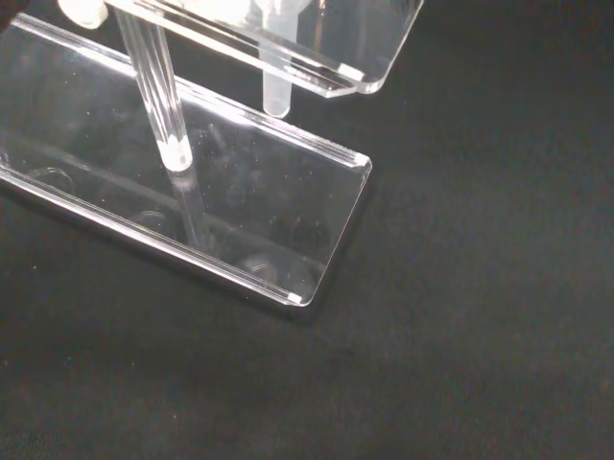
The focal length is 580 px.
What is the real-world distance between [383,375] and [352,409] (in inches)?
0.89

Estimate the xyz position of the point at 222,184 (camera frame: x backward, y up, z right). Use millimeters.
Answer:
(-320, 25, -48)

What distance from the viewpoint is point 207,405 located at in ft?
0.909

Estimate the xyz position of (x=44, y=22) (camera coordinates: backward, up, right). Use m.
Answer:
(-0.353, 0.125, -0.158)

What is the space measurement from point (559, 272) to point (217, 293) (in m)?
0.183

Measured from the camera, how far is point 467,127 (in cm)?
34.9

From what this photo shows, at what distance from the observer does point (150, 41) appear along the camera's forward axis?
228 millimetres

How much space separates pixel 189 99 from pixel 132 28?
0.119 meters

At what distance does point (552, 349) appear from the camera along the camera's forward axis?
0.302 meters

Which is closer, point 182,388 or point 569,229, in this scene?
point 182,388

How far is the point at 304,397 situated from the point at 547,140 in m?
0.207

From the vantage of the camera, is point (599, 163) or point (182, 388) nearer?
point (182, 388)

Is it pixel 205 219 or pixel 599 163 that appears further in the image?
pixel 599 163

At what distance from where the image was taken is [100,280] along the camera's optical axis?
29.6cm

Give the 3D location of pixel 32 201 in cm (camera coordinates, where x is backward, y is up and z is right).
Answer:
(-30.9, 1.5, -14.5)

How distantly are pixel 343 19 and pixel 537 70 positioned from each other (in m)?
0.262

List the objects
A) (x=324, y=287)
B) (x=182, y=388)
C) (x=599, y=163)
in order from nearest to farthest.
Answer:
(x=182, y=388)
(x=324, y=287)
(x=599, y=163)

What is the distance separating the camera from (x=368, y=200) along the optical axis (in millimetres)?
325

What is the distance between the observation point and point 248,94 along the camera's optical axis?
346mm

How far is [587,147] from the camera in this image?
0.351 meters

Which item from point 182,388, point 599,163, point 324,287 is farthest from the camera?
point 599,163

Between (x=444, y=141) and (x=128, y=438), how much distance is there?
231 mm

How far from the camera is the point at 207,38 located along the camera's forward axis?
0.505ft
